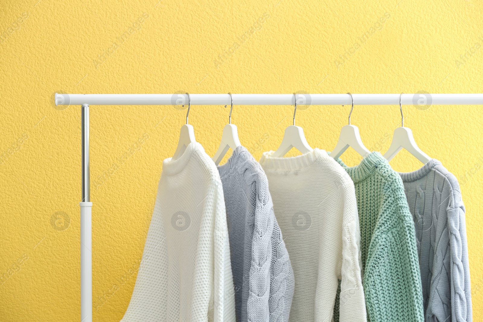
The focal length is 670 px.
Query: Give me the depth of the wooden hanger seen at (227, 139).
Result: Judging by eye, the wooden hanger seen at (227, 139) is 1.58 meters from the camera.
Query: Looking at this picture, how long is the chrome pole section seen at (85, 155)?
Result: At its longest, the chrome pole section seen at (85, 155) measures roughly 0.22 meters.
Query: longest dimension the metal hanger hook seen at (401, 111)
Result: At its longest, the metal hanger hook seen at (401, 111) measures roughly 0.08 meters.
